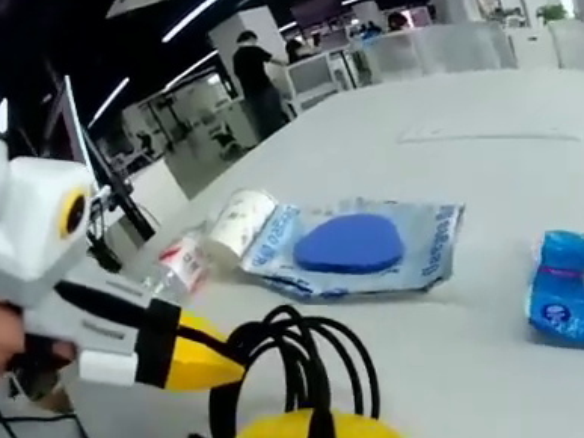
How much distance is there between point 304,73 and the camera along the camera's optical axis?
2.71 meters

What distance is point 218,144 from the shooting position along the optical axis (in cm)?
488.9

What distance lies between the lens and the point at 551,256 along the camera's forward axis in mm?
151

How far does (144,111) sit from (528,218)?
603.1cm

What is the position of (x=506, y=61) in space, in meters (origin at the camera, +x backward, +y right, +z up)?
(-1.059, 0.921, 0.767)

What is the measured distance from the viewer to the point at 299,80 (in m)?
2.73

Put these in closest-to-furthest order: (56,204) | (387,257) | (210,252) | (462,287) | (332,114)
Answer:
(56,204) → (462,287) → (387,257) → (210,252) → (332,114)

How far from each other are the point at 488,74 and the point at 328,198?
2.298 ft

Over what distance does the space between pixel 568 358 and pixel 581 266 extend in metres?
0.06

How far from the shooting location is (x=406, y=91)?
791 millimetres

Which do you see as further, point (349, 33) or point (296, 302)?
point (349, 33)

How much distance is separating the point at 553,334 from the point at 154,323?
0.25 metres

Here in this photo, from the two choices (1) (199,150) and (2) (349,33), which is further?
(1) (199,150)

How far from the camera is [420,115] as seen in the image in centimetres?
57.1

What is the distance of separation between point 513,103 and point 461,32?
0.99 metres

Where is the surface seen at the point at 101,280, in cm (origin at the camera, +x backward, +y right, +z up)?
(-17.7, -12.5, -3.4)

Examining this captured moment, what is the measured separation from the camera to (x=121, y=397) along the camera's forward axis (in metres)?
0.26

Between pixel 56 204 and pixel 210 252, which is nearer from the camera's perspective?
pixel 56 204

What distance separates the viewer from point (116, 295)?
0.568 ft

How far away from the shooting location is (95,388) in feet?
0.95

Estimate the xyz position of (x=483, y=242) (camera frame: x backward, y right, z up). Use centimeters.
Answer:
(-23.3, 16.2, -1.4)

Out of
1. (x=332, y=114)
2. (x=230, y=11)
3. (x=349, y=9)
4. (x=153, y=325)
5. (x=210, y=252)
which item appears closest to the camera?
(x=153, y=325)

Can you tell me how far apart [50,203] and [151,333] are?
0.288 ft
